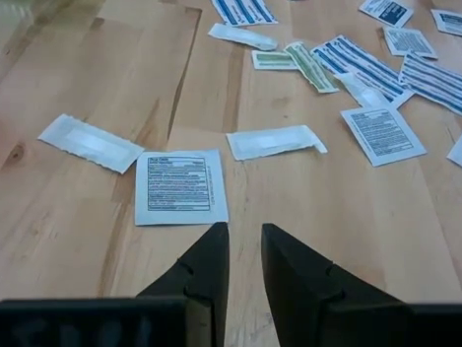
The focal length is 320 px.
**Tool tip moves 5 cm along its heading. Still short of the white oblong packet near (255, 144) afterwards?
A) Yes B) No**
A) Yes

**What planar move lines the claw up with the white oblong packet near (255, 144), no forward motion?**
Right: 1.5 cm; up: 0.5 cm.

